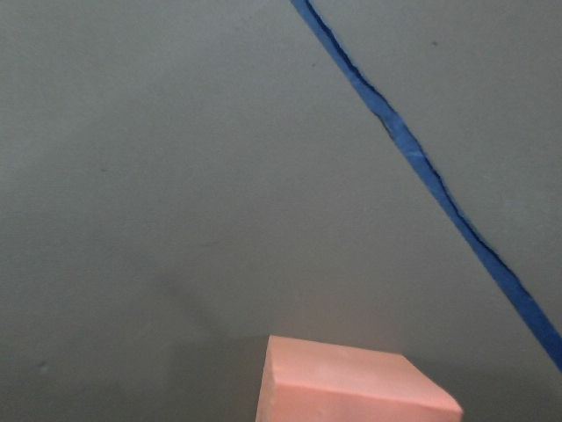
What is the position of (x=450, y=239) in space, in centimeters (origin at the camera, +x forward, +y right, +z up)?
(18.9, 7.8, -1.2)

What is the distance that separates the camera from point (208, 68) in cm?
19.2

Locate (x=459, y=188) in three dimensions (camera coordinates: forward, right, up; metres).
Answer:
(0.190, 0.083, 0.012)

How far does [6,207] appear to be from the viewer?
0.19 m

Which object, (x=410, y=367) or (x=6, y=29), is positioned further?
(x=6, y=29)

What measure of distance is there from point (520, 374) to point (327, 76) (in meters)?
0.17

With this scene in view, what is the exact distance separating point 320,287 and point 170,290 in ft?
0.22

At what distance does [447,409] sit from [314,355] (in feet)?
0.17

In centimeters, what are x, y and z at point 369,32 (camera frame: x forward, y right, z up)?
(19.3, 4.2, 8.5)

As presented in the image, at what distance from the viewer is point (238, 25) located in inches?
7.60

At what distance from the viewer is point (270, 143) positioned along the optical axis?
0.19m

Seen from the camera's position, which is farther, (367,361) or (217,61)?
(217,61)

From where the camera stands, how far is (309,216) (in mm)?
189

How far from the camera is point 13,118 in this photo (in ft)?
0.62

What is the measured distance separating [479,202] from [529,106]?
5.2 centimetres

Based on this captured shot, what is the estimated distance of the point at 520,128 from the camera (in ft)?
0.63

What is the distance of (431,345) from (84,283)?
161 millimetres

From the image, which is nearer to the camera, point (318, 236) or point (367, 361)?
point (367, 361)

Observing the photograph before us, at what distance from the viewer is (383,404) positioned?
0.13 metres

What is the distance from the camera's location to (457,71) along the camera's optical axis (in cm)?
19.3

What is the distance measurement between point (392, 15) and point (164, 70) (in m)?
0.11
